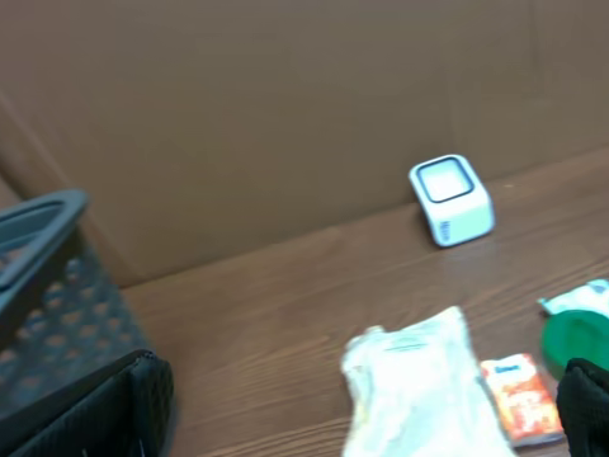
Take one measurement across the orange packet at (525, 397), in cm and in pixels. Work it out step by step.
True span: about 4.8 cm
Opposite edges: (497, 409), (547, 390)
Span in pixels = sqrt((547 - 497)^2 + (409 - 390)^2) = 53 px
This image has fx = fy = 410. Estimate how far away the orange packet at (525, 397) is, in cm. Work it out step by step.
Distance from the camera = focal length * true span / span in pixels = 410 * 4.8 / 53 = 37.1 cm
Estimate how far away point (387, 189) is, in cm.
73.6
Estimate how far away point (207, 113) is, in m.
0.642
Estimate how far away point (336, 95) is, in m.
0.640
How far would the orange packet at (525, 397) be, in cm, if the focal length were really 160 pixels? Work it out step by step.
Distance from the camera = focal length * true span / span in pixels = 160 * 4.8 / 53 = 14.5 cm
